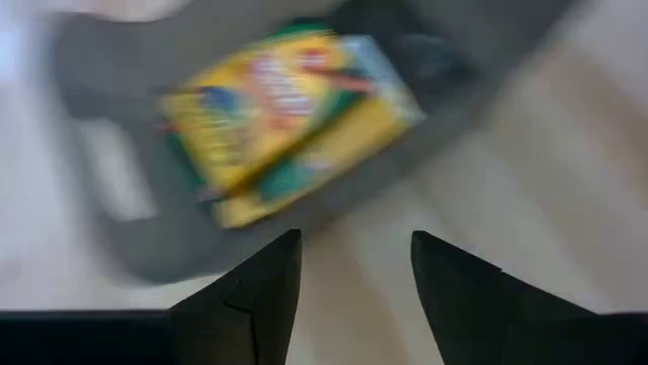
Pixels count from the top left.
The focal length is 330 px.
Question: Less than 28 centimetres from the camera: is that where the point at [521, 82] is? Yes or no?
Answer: Yes.

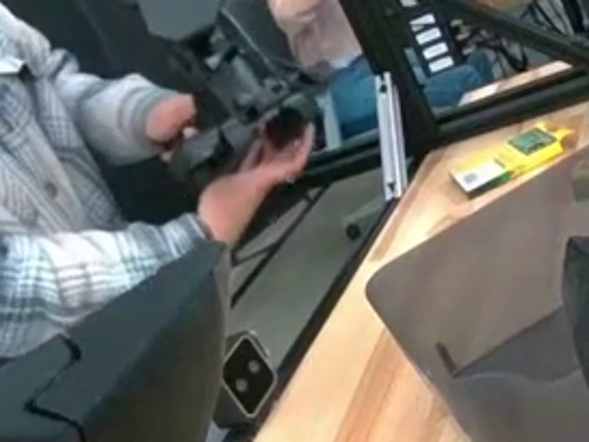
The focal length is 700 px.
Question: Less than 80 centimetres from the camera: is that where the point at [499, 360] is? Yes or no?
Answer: Yes.

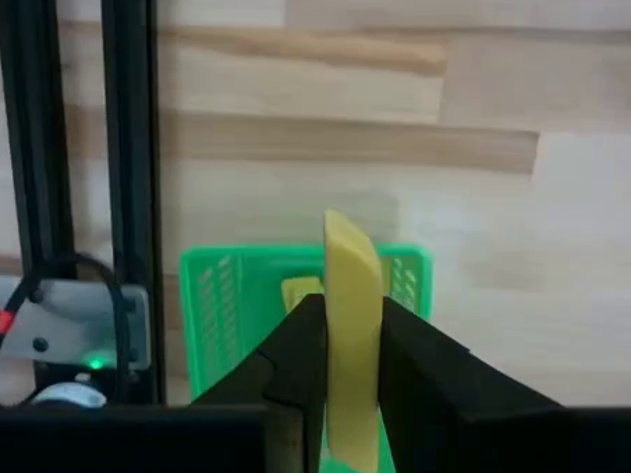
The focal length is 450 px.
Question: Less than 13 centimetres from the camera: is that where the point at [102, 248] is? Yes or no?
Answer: No.

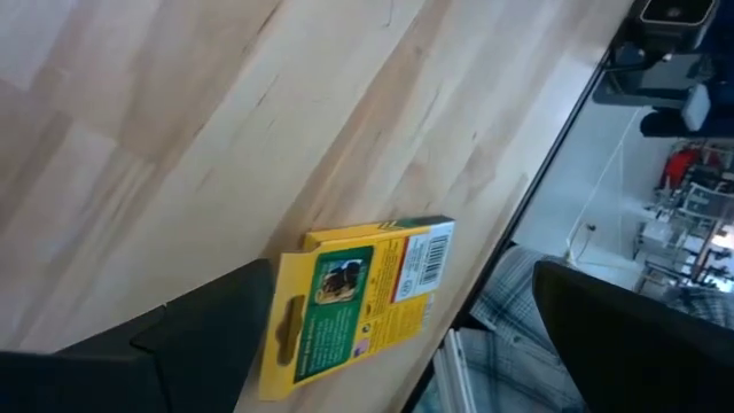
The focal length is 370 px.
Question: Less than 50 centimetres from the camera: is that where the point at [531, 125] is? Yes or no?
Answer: Yes.

